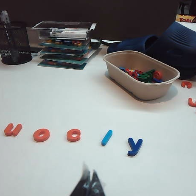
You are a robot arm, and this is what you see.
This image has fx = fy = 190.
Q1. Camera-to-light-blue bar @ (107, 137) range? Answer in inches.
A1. 12.0 inches

